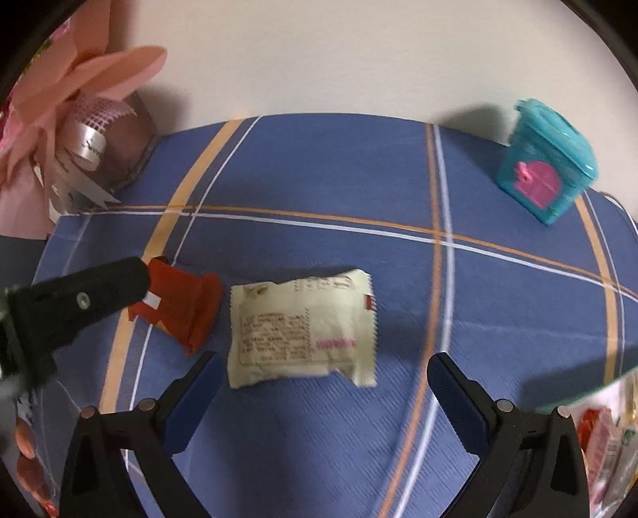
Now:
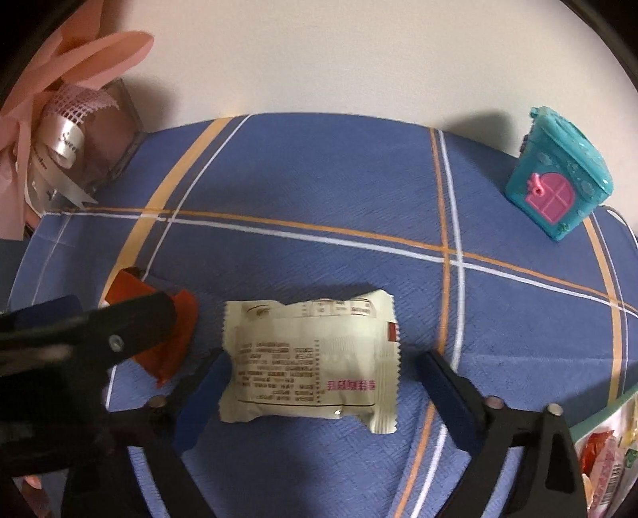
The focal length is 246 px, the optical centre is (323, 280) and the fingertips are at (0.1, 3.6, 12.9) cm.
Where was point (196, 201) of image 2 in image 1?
[215, 197]
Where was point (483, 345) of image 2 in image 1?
[470, 314]
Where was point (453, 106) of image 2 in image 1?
[447, 102]
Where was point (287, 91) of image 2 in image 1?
[292, 94]
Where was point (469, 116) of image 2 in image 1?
[463, 111]
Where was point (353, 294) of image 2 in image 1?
[339, 272]
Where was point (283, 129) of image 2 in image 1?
[290, 129]
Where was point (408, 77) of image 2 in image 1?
[403, 77]
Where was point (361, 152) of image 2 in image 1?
[361, 148]
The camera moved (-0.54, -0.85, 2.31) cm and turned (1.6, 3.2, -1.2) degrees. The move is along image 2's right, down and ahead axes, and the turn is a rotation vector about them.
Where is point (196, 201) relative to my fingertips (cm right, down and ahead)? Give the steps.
Match in image 1: (215, 197)
Lens distortion: too large to triangulate
Depth by eye ≈ 16.3 cm
Right of the camera ≈ -9.7 cm
Down from the camera ≈ -6.0 cm
From the fingertips = (right, down, depth) − fingertips = (-9.7, -6.0, 16.3) − (0.1, 3.6, 12.9) = (-9.8, -9.6, 3.4) cm
Between the fingers? no
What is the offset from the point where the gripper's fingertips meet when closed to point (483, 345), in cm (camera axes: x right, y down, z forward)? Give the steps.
Match in image 1: (470, 314)
Lens distortion: too large to triangulate
Depth by eye ≈ 11.0 cm
Right of the camera ≈ 8.8 cm
Down from the camera ≈ 3.6 cm
From the fingertips = (right, down, depth) − fingertips = (8.8, 3.6, 11.0) − (0.1, 3.6, 12.9) = (8.7, 0.0, -1.9) cm
Between the fingers? no
